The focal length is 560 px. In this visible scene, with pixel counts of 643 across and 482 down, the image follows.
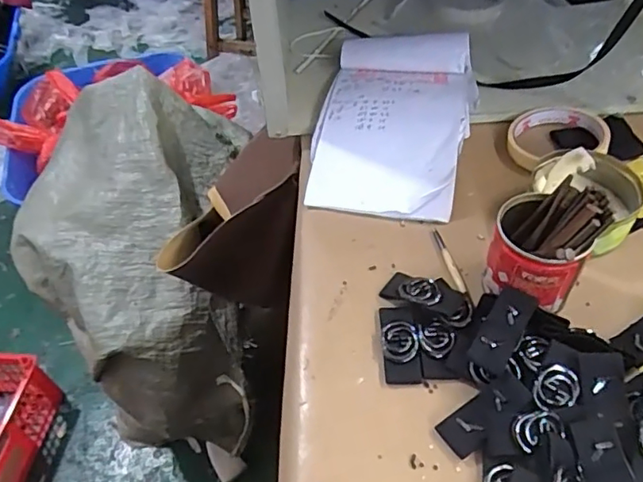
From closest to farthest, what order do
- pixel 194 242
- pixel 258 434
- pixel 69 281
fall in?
pixel 194 242 < pixel 69 281 < pixel 258 434

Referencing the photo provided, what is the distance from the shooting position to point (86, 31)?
8.101ft

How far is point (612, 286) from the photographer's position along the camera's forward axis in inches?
17.09

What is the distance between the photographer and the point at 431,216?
0.482m

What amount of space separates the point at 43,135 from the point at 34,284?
795 mm

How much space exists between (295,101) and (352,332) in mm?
282

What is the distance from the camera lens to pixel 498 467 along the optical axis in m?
0.338

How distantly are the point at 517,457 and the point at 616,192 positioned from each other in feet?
0.835

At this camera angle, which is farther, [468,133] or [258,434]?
[258,434]

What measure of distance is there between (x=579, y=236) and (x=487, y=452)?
6.06 inches

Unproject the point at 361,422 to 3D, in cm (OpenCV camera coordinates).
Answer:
(2.7, 12.0, 36.9)

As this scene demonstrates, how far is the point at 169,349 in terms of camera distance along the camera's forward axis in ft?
2.702

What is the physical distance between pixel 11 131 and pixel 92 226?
880 millimetres

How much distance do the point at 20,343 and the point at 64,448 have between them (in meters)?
0.316

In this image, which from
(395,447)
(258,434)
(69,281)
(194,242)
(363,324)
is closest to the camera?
(395,447)

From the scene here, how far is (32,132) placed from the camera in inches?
61.63

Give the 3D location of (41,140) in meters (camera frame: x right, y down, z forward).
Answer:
(-0.796, -0.286, 1.585)

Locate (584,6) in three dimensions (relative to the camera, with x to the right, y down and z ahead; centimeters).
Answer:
(27.4, -24.4, 57.9)

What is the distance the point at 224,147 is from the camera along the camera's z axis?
100.0 centimetres

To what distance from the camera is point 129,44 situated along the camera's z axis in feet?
8.027

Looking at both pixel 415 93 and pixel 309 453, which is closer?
pixel 309 453

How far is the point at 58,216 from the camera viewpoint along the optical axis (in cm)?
93.8

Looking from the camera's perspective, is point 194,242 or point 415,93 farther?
point 194,242
